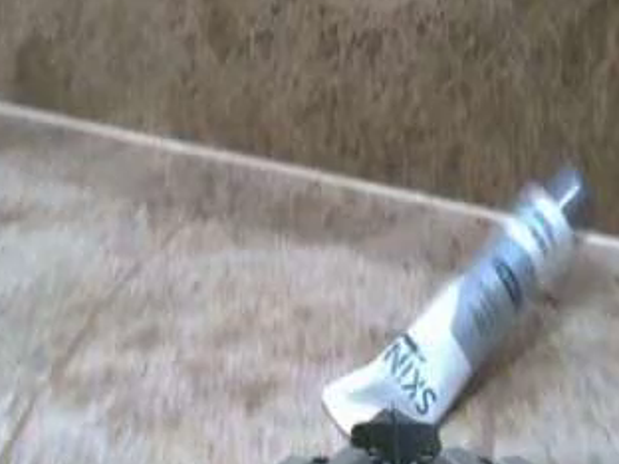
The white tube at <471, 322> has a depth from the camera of 23 centimetres.
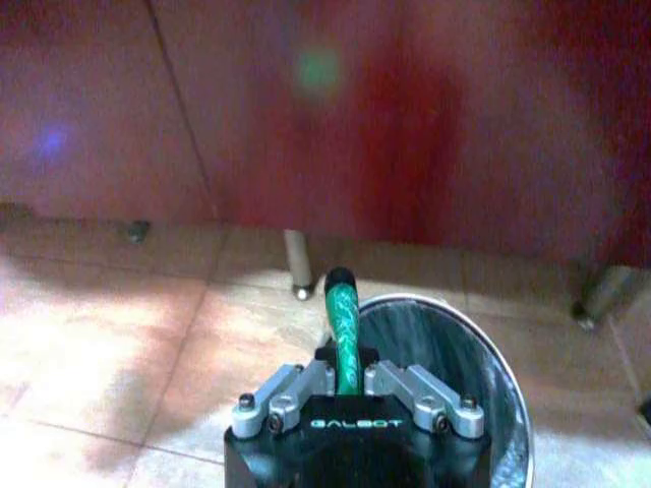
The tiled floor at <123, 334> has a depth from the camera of 73 centimetres.
